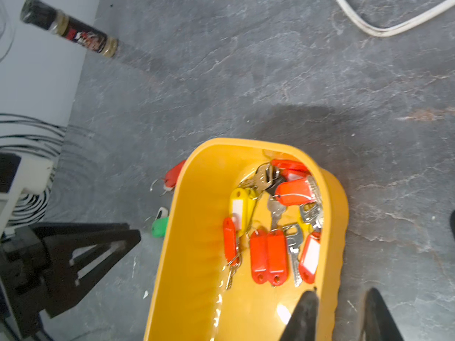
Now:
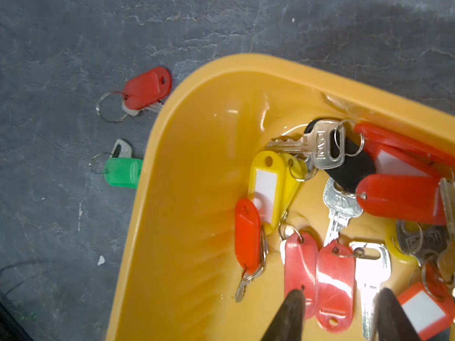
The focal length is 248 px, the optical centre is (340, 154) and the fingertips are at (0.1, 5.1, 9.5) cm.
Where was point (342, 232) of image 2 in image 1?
[277, 223]
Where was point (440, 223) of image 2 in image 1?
[314, 199]
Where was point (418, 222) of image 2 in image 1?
[306, 203]
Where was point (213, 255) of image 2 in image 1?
[211, 258]
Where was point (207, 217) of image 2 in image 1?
[207, 234]
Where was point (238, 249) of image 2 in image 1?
[225, 251]
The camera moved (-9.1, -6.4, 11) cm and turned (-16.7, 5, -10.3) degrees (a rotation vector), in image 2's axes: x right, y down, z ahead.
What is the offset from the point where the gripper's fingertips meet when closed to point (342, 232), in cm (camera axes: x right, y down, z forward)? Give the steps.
Match in image 1: (277, 223)
Lens distortion: small
Without the rotation = (277, 223) rotated by (16.7, -5, 10.3) degrees = (251, 136)
Disparity in y = 136 − 232 = -96 px
Pixels from centre = 136 − 154 = -18 px
Depth = (focal length × move down − pixels from centre × move ahead) ÷ disparity = (248 × (-6.4) − (-18) × 11) ÷ (-96) = (-1587.2 − (-198)) ÷ (-96) = -1389.2 ÷ (-96) = 14.5 cm
Right of the camera ≈ 0.1 cm
Down from the camera ≈ 4.3 cm
Offset = (right, down, depth) − fingertips = (0.1, 4.3, 14.5) − (0.1, 5.1, 9.5) = (0.0, -0.8, 5.0) cm
If I closed now, would that point be between the fingertips? no
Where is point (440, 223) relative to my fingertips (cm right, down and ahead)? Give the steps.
Match in image 1: (314, 199)
Lens distortion: small
Without the rotation = (314, 199) rotated by (16.7, -5, 10.3) degrees = (291, 119)
Disparity in x = 291 − 440 = -149 px
Pixels from centre = 291 − 340 = -49 px
Depth = (focal length × move right − pixels from centre × move ahead) ÷ disparity = (248 × (-9.1) − (-49) × 11) ÷ (-149) = (-2256.8 − (-539)) ÷ (-149) = -1717.8 ÷ (-149) = 11.5 cm
Right of the camera ≈ 4.7 cm
Down from the camera ≈ 3.0 cm
Offset = (right, down, depth) − fingertips = (4.7, 3.0, 11.5) − (0.1, 5.1, 9.5) = (4.6, -2.1, 2.0) cm
If I closed now, would that point be between the fingertips? no
